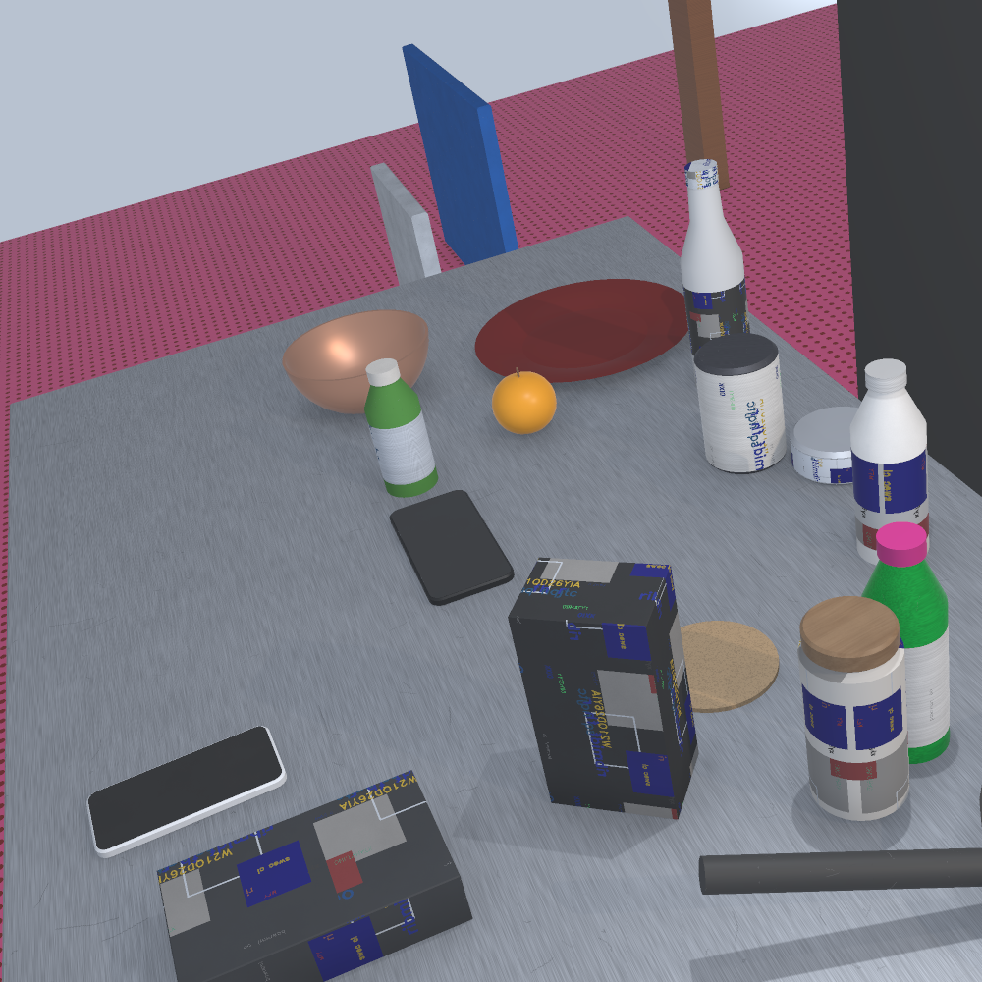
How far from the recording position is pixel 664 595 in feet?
2.806

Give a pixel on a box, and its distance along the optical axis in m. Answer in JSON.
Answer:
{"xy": [315, 892], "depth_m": 0.860}

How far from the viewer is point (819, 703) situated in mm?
831

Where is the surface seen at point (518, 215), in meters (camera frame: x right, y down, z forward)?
(0.089, -0.906, 4.475)

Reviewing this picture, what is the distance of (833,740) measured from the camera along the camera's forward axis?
2.757 ft

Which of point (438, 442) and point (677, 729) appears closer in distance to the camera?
point (677, 729)

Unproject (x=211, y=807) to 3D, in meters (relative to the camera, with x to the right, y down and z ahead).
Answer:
(-0.204, 0.231, 0.993)

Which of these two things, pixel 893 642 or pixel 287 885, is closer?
pixel 893 642

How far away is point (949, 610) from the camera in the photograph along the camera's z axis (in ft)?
3.381

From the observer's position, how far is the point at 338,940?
839 mm

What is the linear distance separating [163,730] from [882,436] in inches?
23.92

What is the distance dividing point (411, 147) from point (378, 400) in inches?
165.92

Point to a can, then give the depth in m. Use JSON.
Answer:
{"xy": [740, 403], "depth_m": 1.193}

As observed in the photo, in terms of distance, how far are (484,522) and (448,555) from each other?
0.178ft

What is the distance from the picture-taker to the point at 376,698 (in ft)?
3.518

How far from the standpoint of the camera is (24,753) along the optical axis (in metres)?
1.099

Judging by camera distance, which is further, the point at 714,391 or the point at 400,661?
the point at 714,391

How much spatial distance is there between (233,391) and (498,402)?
0.391 metres

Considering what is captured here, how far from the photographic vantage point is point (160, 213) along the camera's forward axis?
5203 mm
